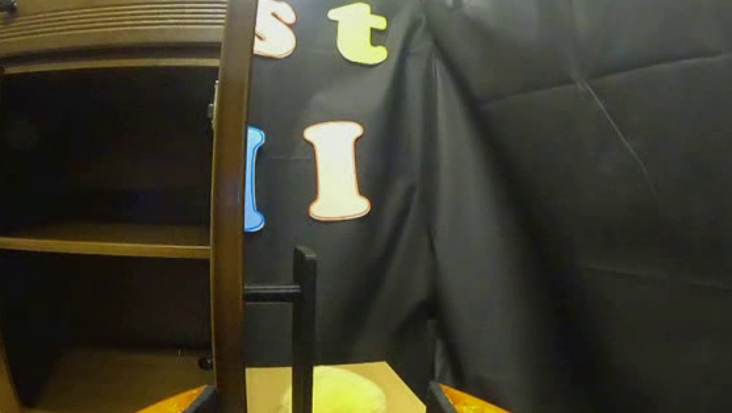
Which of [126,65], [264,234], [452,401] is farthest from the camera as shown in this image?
[264,234]

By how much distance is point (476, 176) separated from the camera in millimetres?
1118

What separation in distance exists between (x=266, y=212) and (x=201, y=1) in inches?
29.43

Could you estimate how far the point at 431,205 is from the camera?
1.28m

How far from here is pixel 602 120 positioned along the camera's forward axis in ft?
2.24

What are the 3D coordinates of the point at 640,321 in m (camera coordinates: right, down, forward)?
(0.488, 0.221, 0.605)

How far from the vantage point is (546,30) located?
31.82 inches

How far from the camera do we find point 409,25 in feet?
4.38

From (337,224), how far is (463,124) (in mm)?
485

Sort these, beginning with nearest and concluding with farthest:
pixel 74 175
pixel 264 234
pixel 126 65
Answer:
pixel 126 65 → pixel 74 175 → pixel 264 234

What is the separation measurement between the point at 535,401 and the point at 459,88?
0.97m

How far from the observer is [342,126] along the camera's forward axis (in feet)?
3.85

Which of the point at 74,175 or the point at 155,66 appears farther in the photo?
the point at 74,175

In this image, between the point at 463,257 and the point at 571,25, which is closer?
the point at 571,25

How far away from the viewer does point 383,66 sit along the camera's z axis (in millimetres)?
1263

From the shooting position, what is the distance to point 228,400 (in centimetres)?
14.4

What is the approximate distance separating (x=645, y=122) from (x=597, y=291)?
1.168 ft

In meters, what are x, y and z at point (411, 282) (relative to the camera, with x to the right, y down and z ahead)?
(0.139, 0.253, 1.231)

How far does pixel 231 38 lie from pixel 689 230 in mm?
697

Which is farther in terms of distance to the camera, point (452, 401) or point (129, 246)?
point (129, 246)

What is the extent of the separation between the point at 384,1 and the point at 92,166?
1.13m

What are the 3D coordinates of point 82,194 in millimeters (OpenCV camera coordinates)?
(-480, -27, 602)

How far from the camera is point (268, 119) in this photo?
42.63 inches
